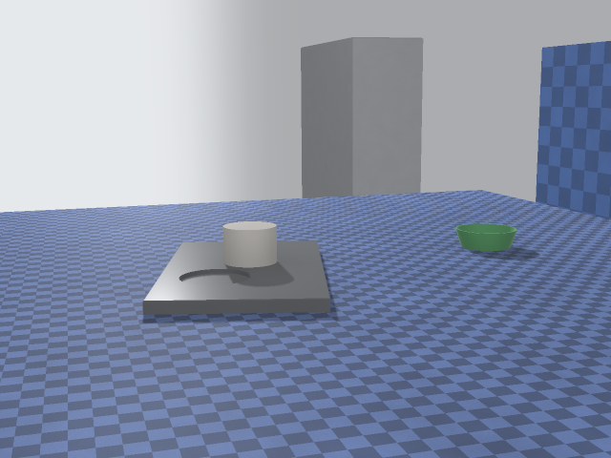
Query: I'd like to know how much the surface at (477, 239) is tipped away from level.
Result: 72 degrees
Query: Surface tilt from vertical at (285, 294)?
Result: 89 degrees
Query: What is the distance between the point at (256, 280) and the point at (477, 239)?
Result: 8.7 inches
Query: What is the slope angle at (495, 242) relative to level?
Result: 71 degrees
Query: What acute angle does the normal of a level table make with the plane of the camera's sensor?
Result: 10 degrees
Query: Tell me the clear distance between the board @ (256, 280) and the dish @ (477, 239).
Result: 4.8 inches
